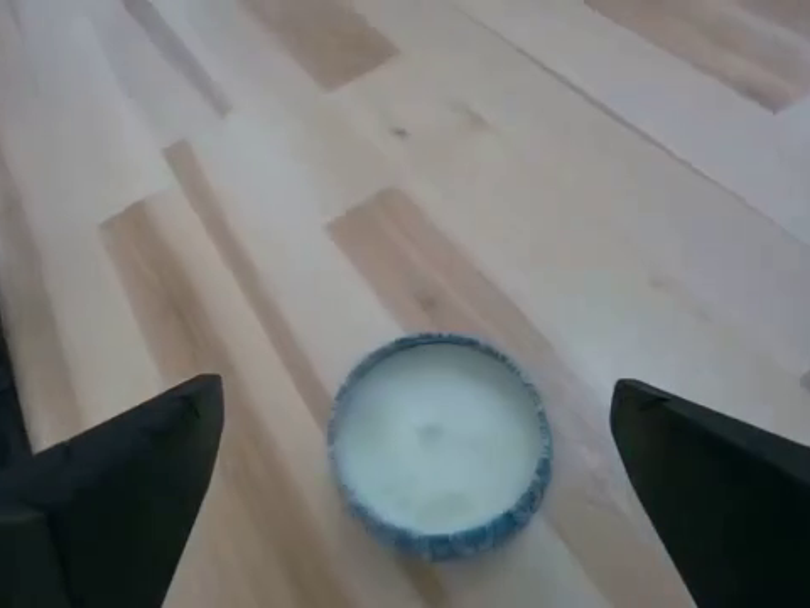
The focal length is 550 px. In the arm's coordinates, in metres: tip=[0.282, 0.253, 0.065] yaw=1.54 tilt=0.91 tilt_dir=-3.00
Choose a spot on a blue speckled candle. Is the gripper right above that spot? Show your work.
Blue speckled candle: at (437, 429)
Where the gripper would land: (453, 484)
Gap right in the picture ≈ -0.002 m
Gap up in the picture ≈ 0.011 m
Picture right, in the arm's axes = (cos(yaw), sin(yaw)) = (cos(1.54), sin(1.54)) = (0.031, 1.000)
Picture up, in the arm's axes = (-sin(yaw), cos(yaw)) = (-1.000, 0.031)
Move = gap right × picture right + gap up × picture up = -0.002 × (0.031, 1.000) + 0.011 × (-1.000, 0.031) = (-0.011, -0.002) m
New position = tip + move = (0.282, 0.253) + (-0.011, -0.002) = (0.271, 0.251) m
Distance to move = √((-0.011)² + (-0.002)²) = 0.011 m
Lined up (within 0.02 m)? 0.011 < 0.02, so yes
